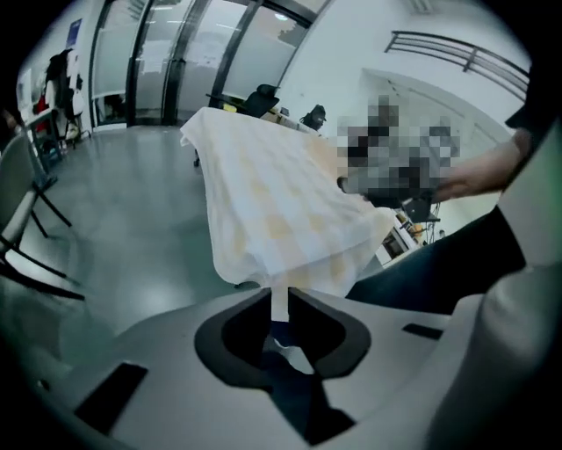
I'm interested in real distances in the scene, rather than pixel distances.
- Straight-line distance, point (282, 119) to point (348, 185)?
- 2.21 m
- In this image, which is closer: point (176, 170) or point (176, 130)?
- point (176, 170)
- Estimate the camera's range to point (348, 185).
- 0.19 m
- How far is it from point (282, 131) over to point (176, 130)?
- 2.39 m
